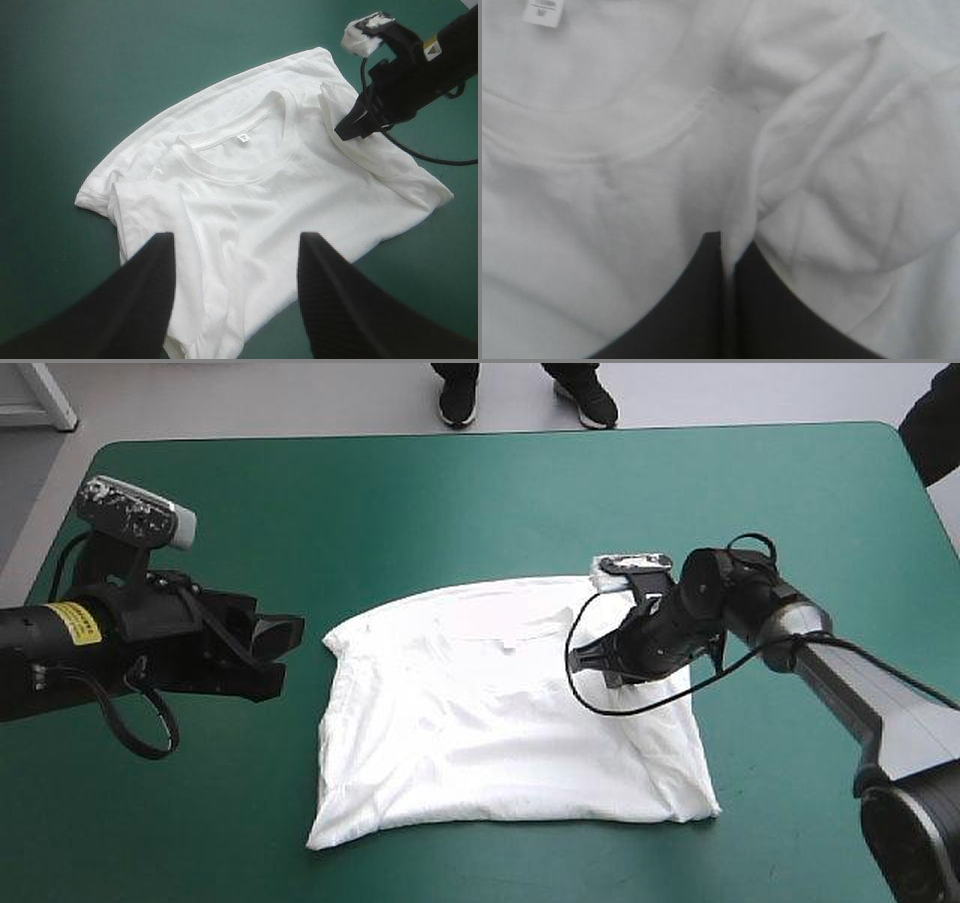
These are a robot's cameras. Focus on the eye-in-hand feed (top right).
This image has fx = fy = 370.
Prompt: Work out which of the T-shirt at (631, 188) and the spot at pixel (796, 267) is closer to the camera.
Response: The spot at pixel (796, 267)

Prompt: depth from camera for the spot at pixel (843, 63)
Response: 132 mm

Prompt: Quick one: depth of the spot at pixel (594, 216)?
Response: 164 mm

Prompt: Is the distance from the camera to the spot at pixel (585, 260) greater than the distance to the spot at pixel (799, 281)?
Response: Yep

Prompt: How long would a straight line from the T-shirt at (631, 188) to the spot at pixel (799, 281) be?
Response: 78 mm

